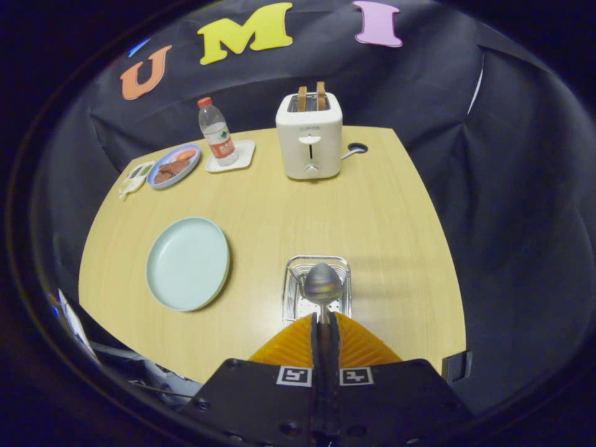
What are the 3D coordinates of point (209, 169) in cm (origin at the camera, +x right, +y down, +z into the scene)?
(-25.1, -16.9, 49.9)

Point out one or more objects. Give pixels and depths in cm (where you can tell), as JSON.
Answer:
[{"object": "metal spoon", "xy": [322, 284]}, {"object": "small white dish", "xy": [135, 178]}, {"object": "table", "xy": [385, 211], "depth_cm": 37.0}, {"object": "wire cutlery holder", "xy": [297, 273]}, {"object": "water bottle", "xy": [216, 130]}, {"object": "pale green plate", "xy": [188, 263], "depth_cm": 34.4}]

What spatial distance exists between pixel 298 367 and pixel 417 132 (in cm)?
85.9

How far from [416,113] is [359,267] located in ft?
2.26

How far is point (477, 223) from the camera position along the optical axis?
0.52 meters

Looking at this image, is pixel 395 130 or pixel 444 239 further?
pixel 395 130

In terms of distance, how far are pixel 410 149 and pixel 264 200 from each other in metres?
0.65

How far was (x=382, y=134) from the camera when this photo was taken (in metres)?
0.54

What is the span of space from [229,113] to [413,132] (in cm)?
71.9

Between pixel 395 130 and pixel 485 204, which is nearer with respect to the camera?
pixel 485 204

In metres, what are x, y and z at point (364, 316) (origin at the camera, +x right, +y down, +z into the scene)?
(0.094, 0.160, 0.256)

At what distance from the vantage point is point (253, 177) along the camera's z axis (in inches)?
18.40

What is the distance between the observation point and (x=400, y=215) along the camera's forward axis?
35.9cm

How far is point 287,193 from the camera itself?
1.392 feet

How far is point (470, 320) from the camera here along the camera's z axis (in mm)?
479

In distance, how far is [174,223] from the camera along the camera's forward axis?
0.37 metres

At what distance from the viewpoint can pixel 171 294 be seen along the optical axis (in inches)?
11.93

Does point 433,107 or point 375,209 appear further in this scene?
point 433,107
